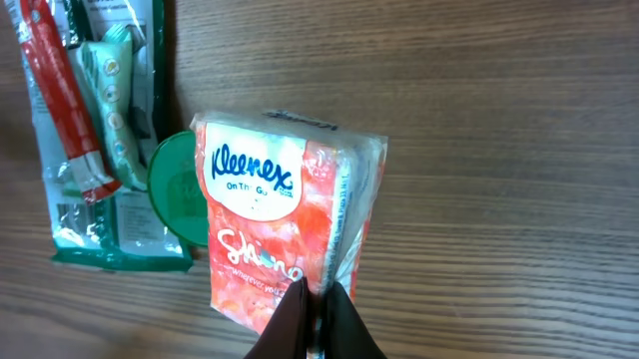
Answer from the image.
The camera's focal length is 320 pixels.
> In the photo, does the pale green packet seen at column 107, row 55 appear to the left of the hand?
yes
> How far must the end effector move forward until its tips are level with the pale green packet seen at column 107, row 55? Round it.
0.17 meters
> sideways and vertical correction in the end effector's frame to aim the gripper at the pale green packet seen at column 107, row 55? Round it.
left 0.15 meters, up 0.06 meters
